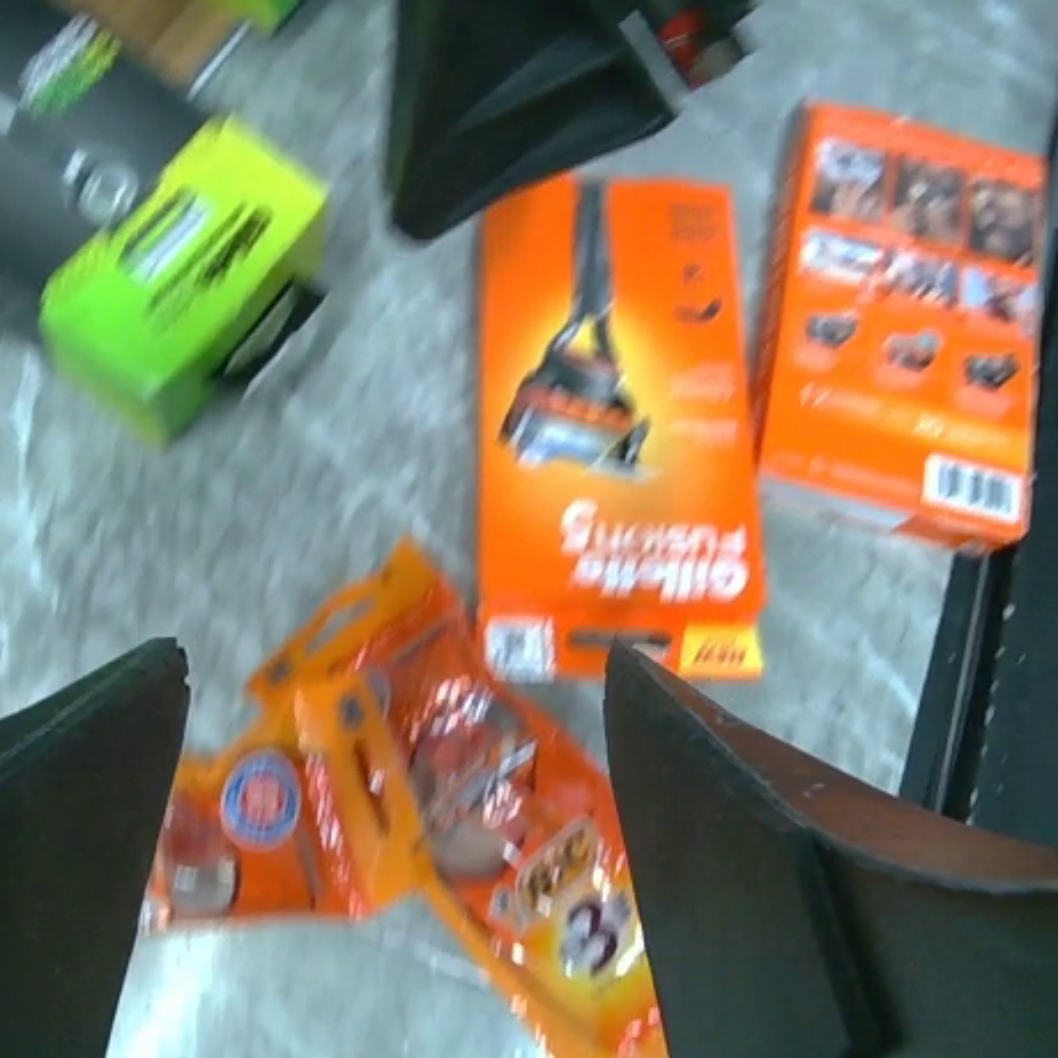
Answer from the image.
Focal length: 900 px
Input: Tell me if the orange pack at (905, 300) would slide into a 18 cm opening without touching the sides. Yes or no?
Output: Yes
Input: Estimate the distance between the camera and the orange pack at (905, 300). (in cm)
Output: The orange pack at (905, 300) sits about 34.6 cm away.
